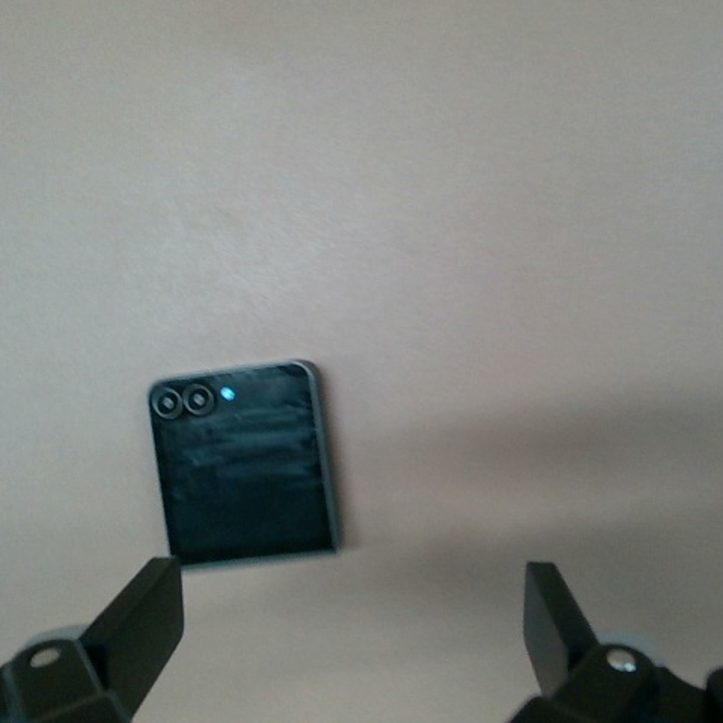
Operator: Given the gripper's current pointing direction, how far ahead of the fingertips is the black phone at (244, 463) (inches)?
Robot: 3.4 inches
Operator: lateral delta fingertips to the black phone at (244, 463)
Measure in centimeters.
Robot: Left by 5.3 centimeters
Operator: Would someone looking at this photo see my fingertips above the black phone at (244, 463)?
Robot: No
